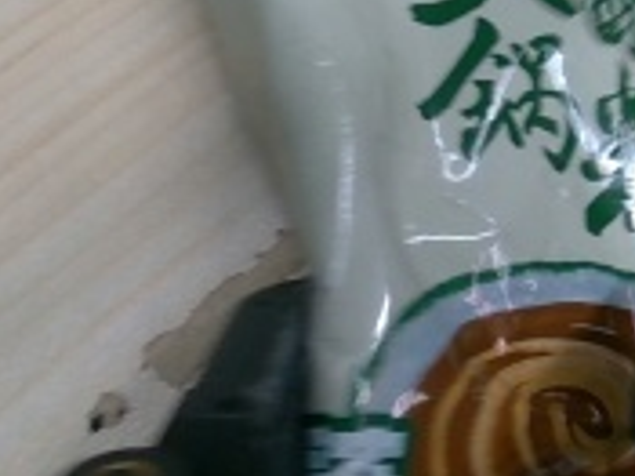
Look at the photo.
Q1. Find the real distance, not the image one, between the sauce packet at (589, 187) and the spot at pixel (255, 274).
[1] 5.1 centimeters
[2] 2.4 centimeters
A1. [1] 5.1 centimeters

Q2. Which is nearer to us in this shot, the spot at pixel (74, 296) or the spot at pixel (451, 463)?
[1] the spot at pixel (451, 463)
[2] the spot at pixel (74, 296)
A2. [1] the spot at pixel (451, 463)

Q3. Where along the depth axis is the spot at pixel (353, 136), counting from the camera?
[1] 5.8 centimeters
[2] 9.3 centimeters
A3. [2] 9.3 centimeters

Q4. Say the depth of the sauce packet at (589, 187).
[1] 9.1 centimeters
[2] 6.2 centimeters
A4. [1] 9.1 centimeters

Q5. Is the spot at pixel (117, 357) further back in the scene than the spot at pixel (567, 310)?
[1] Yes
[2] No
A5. [1] Yes

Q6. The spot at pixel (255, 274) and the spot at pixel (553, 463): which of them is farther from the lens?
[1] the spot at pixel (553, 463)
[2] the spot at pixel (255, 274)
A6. [2] the spot at pixel (255, 274)

